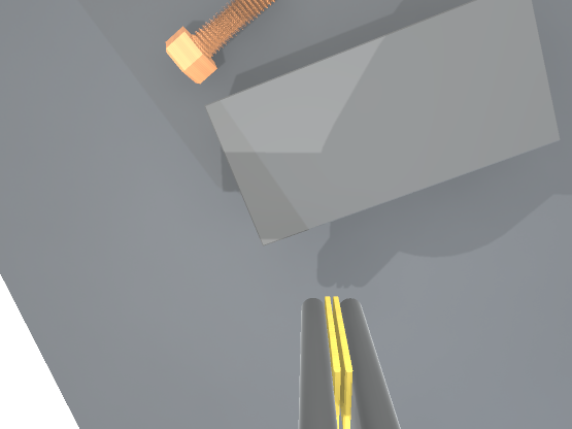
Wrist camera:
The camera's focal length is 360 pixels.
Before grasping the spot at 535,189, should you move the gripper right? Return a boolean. True
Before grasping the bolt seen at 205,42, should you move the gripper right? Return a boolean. False
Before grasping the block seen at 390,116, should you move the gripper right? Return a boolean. True
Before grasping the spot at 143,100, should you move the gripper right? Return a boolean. False
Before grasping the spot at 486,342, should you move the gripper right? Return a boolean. True
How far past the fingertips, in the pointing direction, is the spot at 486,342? Around 28 millimetres
